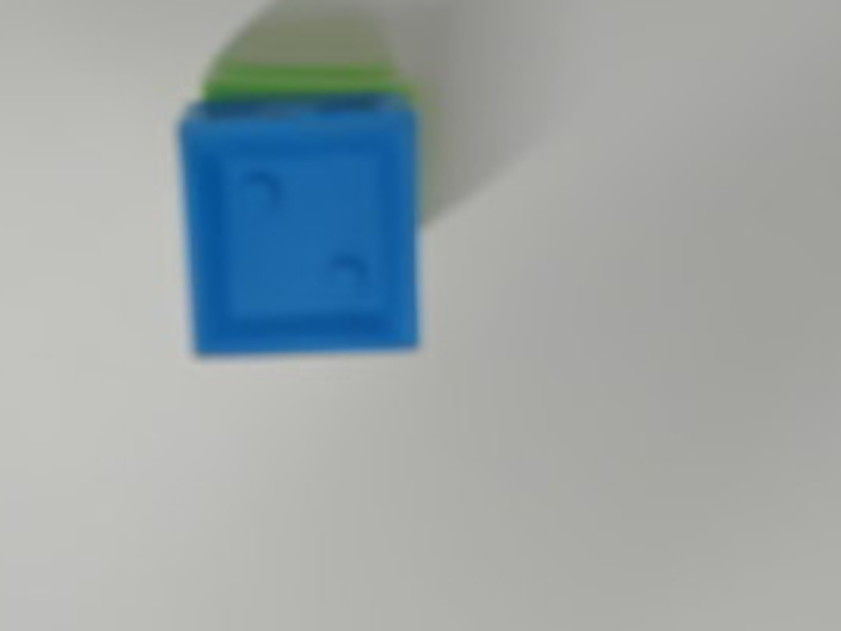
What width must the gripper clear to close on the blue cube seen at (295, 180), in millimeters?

about 52 millimeters

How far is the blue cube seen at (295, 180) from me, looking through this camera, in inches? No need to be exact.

about 14 inches

